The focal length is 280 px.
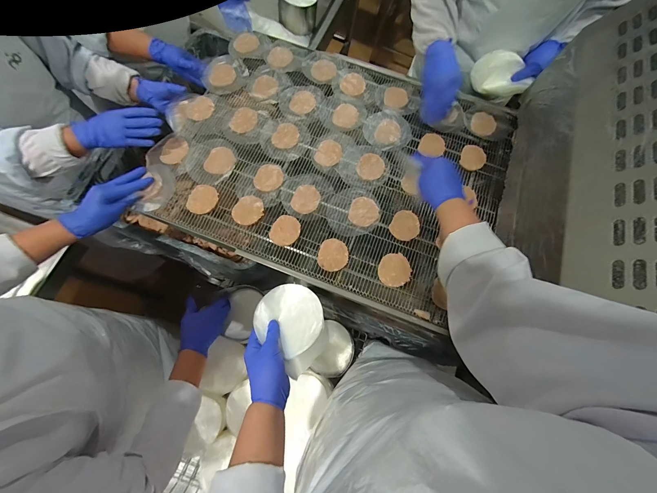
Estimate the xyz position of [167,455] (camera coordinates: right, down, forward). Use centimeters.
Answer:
(-26.6, 34.5, 46.5)

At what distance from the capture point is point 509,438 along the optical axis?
18.5 cm

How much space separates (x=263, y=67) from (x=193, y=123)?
0.244 m

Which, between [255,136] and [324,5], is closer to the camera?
[255,136]

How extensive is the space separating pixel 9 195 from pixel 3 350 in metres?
0.716

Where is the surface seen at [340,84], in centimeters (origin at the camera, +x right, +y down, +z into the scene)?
(3.3, -43.0, 74.8)

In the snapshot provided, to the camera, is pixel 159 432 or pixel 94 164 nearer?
pixel 159 432

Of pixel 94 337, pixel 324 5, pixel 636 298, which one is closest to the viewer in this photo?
pixel 636 298

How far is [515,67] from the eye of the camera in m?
0.745

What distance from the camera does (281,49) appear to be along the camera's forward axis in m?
0.776

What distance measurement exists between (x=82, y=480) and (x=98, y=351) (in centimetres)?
17.7

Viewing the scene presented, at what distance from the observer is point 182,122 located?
0.729 m

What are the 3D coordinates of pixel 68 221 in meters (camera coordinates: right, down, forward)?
(-0.510, -0.048, 0.553)

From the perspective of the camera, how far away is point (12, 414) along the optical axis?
312 millimetres

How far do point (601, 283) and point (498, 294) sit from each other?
13.7 cm

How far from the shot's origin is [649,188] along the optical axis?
36.2 cm

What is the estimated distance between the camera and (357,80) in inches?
29.84

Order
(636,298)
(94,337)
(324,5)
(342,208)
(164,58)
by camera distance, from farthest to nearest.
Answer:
(324,5) → (164,58) → (342,208) → (94,337) → (636,298)

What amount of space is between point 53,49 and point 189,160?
0.425m

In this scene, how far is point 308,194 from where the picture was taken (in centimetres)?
64.7

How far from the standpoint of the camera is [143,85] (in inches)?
28.25

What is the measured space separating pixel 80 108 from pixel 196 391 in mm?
933

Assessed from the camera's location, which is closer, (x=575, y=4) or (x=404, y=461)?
(x=404, y=461)
